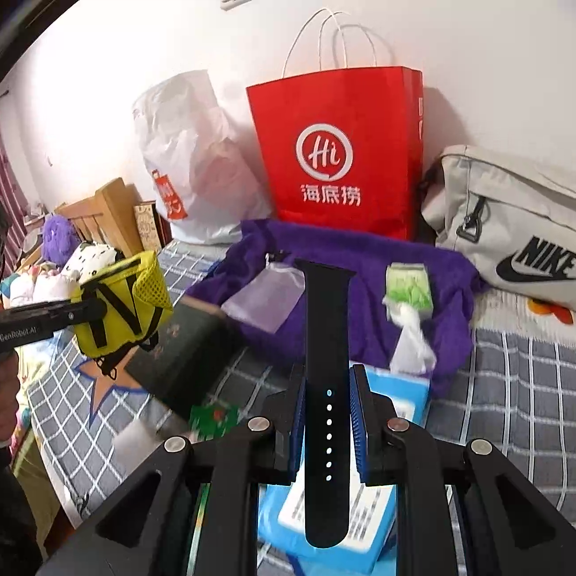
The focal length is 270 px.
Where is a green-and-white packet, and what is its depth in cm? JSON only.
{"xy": [407, 289], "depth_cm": 30.6}
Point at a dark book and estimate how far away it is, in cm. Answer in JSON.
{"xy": [185, 351], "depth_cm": 24.1}
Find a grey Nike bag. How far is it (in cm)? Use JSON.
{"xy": [536, 231], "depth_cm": 25.5}
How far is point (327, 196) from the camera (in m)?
0.38
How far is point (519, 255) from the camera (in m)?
0.28
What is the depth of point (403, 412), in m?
0.18
